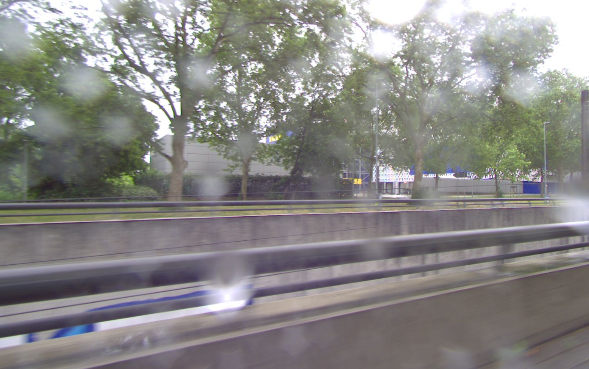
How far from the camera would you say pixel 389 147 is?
53260 mm

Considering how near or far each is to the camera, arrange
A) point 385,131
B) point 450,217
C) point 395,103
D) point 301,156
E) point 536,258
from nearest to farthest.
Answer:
point 450,217 < point 536,258 < point 395,103 < point 301,156 < point 385,131

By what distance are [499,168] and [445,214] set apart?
48.5 metres

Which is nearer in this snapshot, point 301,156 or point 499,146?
point 301,156

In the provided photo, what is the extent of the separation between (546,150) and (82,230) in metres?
69.1

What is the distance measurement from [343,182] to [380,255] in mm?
39221

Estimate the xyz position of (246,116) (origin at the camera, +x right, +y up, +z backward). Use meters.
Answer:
(-4.06, 5.49, -31.26)

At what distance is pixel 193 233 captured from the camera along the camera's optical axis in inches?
377

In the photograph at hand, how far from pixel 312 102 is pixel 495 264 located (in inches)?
1139

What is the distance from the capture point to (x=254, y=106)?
3888 cm

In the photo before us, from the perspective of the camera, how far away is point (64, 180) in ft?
98.4

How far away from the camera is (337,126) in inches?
1630

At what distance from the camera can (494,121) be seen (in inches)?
1439

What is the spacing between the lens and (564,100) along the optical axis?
6091 centimetres

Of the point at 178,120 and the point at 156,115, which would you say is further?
the point at 156,115

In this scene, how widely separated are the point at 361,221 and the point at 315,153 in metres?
27.6

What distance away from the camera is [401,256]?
13.3m

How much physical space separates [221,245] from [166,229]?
1490 millimetres

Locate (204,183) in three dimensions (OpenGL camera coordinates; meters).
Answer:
(-10.34, 0.11, -42.82)

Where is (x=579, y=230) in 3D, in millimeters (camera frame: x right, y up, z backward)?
(15627, -2393, -20400)

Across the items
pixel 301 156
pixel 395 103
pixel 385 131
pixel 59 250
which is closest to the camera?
pixel 59 250

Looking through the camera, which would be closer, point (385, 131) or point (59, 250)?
point (59, 250)

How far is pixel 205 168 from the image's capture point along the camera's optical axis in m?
50.0
